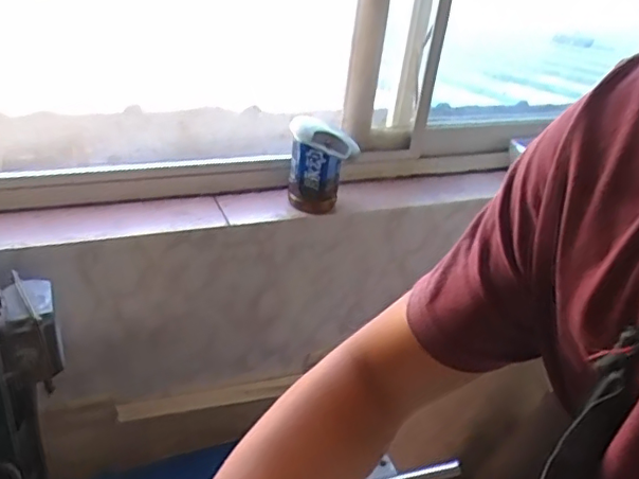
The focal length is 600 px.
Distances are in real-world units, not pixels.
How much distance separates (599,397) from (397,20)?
2.862 ft

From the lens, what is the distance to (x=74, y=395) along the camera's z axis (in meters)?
1.00

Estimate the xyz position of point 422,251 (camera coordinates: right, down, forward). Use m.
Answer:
(0.195, 0.023, 1.141)

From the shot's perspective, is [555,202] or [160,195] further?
[160,195]

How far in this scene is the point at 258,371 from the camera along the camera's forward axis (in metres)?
1.10

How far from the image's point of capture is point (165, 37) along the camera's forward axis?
912 millimetres

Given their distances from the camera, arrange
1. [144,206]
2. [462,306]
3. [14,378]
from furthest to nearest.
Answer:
1. [144,206]
2. [14,378]
3. [462,306]

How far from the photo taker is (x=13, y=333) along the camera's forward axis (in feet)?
2.21

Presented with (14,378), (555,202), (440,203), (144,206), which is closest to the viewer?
(555,202)

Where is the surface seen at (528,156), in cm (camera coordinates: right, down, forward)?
(12.5, -4.9, 36.0)

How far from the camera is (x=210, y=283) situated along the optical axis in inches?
39.63

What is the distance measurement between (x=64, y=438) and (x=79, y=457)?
1.77 inches

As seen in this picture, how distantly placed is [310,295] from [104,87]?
503 millimetres

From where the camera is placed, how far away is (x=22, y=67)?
35.89 inches

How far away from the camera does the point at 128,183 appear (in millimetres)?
981

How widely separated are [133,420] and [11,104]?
0.57 metres

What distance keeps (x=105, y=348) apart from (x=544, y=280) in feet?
2.66

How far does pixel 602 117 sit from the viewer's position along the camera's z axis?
0.32 m

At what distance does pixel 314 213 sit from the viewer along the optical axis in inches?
40.09

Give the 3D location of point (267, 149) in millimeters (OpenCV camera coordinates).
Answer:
(-94, -160, 1079)

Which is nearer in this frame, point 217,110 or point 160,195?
point 160,195

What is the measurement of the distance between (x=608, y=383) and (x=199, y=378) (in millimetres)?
866

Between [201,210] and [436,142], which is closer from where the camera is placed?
[201,210]
